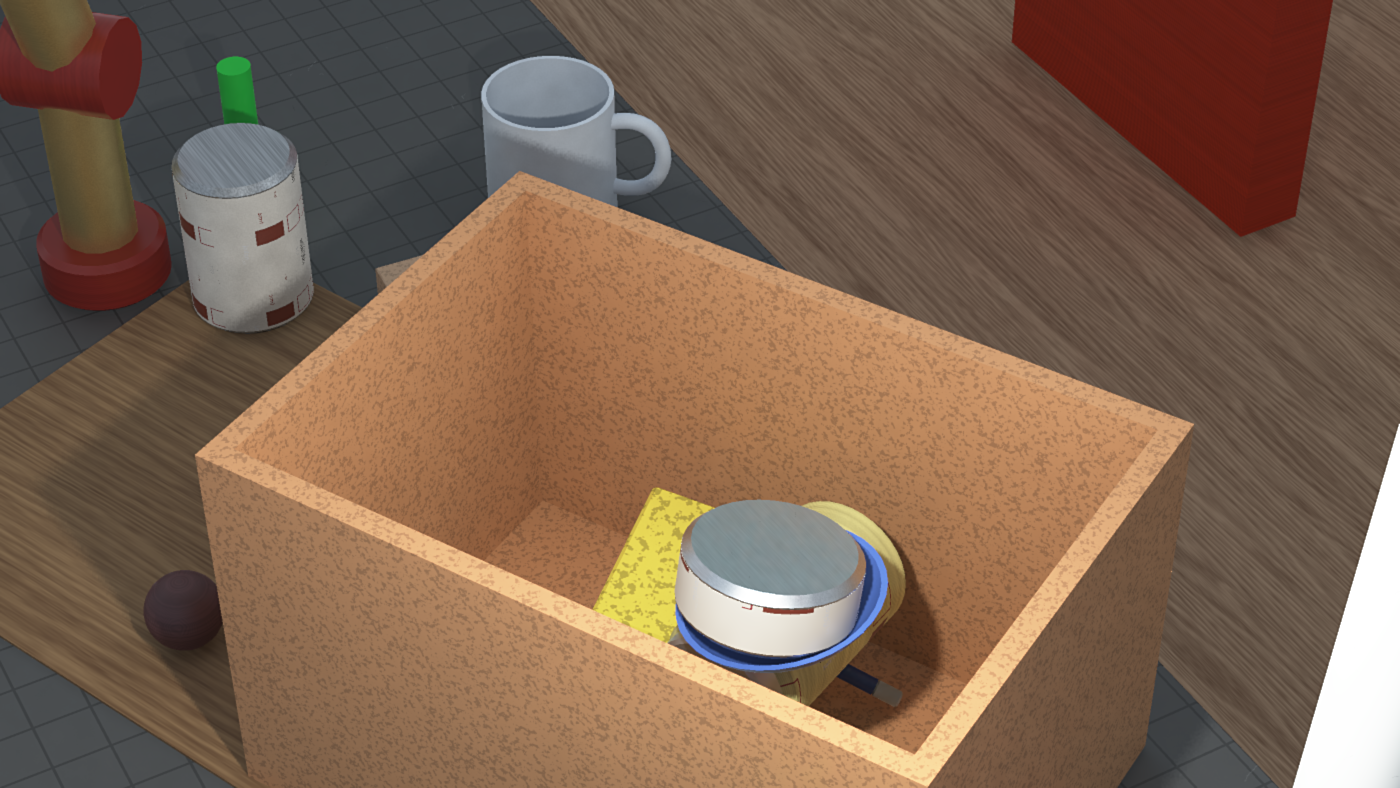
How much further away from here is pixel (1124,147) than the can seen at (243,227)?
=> Relative to the camera, pixel (1124,147) is deeper than the can seen at (243,227) by 1.38 m.
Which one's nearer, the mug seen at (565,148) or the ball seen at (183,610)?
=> Between the mug seen at (565,148) and the ball seen at (183,610), the lens is nearest to the ball.
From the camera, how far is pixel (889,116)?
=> Measured from the camera, pixel (889,116) is 3.03 m away.
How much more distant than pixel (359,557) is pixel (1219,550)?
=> Along the viewing axis, pixel (1219,550) lies beyond pixel (359,557) by 1.28 m.
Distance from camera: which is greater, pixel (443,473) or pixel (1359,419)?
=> Of pixel (443,473) and pixel (1359,419), the one farther from the camera is pixel (1359,419).
